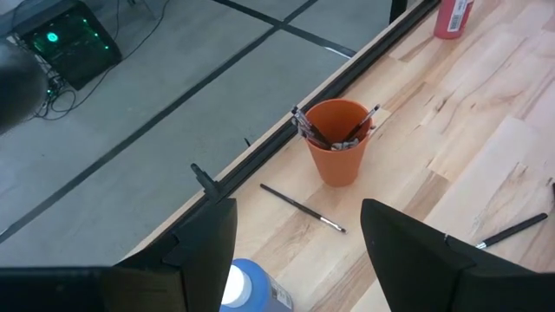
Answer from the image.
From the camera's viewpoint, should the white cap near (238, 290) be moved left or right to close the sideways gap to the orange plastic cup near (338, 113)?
right
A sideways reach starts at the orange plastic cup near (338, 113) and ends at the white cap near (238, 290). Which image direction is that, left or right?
left
